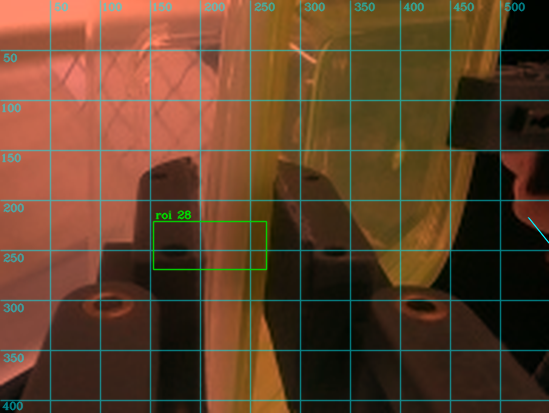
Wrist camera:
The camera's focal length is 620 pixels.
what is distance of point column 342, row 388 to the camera 0.091 m
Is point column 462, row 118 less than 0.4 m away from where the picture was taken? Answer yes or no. Yes
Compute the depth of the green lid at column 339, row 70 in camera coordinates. 0.190 m
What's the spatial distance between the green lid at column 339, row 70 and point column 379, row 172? 0.038 m
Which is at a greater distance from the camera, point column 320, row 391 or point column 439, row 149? Point column 439, row 149
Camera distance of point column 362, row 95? 0.197 m
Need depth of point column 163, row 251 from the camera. 0.086 m
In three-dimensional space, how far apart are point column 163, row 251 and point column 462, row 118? 0.151 m
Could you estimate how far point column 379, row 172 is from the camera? 0.210 m
